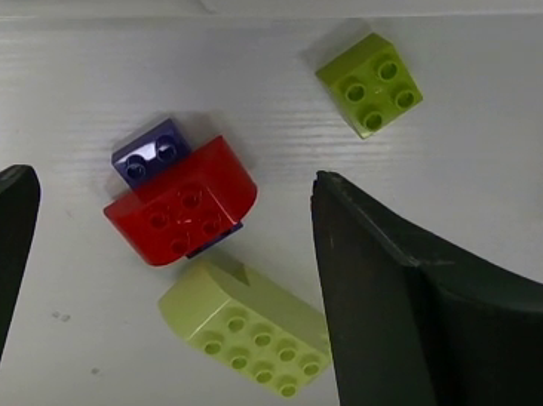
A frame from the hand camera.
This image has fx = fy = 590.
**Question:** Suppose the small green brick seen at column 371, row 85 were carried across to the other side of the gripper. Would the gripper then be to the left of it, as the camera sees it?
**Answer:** no

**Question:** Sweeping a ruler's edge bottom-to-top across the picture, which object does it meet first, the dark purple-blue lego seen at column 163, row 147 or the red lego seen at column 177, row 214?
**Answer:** the red lego

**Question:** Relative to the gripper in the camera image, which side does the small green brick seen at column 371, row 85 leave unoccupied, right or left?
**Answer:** left

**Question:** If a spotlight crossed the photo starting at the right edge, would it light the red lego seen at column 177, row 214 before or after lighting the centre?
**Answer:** after

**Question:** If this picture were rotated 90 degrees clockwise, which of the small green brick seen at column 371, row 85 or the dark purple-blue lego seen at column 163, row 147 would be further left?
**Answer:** the dark purple-blue lego

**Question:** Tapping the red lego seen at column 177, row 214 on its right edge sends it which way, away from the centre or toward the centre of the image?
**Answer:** away from the centre

